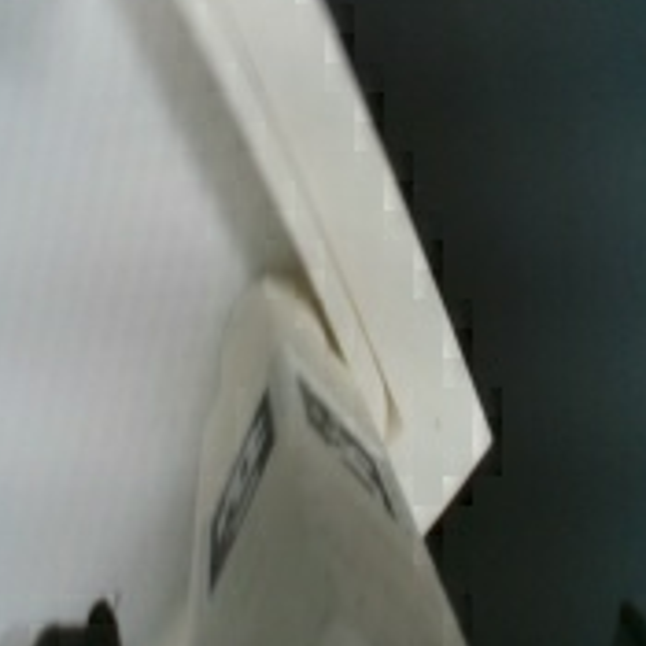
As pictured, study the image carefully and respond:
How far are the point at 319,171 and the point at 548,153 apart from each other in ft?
0.281

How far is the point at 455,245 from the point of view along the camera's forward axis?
0.193m

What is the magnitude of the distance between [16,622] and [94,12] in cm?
10.8

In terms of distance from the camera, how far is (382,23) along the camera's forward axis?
0.181 meters

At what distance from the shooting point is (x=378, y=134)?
18.5 cm

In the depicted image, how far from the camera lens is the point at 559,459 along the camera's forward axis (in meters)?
0.209

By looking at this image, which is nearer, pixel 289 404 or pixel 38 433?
pixel 289 404

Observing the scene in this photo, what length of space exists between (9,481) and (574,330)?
0.187 meters

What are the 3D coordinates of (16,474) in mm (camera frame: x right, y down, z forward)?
(-93, 26, 179)

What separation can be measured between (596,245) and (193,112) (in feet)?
0.449

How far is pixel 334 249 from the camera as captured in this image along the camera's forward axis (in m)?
0.159

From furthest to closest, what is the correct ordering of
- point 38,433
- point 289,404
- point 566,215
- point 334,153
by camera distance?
point 566,215 → point 38,433 → point 334,153 → point 289,404

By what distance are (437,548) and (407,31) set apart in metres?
0.100

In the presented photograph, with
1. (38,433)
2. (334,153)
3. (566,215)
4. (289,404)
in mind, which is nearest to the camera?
(289,404)

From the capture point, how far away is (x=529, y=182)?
0.639ft

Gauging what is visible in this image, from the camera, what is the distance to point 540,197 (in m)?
0.196

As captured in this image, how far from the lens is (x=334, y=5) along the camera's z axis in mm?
178

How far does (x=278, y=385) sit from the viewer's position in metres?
0.111

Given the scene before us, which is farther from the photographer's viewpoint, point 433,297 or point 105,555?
point 105,555

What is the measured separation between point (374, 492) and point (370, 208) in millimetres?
66

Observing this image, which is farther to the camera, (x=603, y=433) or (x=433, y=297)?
(x=603, y=433)

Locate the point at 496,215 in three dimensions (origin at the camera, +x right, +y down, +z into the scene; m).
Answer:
(0.058, -0.020, 0.194)

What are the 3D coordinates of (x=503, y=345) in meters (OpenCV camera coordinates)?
(0.062, 0.004, 0.200)
